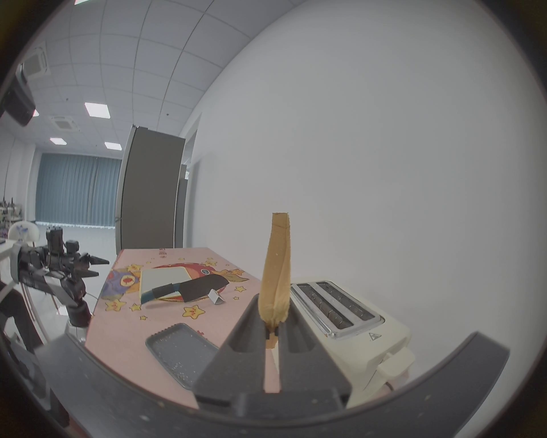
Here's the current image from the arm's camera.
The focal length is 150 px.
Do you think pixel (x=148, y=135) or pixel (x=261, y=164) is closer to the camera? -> pixel (x=261, y=164)
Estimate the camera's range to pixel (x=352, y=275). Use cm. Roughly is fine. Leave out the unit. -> 35
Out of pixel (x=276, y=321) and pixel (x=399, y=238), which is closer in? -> pixel (x=276, y=321)
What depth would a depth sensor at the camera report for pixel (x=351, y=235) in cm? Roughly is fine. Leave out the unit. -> 36
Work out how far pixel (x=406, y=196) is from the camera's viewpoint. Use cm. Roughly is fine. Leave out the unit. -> 27
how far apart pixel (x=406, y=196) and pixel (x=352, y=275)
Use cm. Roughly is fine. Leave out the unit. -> 24
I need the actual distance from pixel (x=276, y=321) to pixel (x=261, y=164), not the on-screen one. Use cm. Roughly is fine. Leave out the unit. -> 67
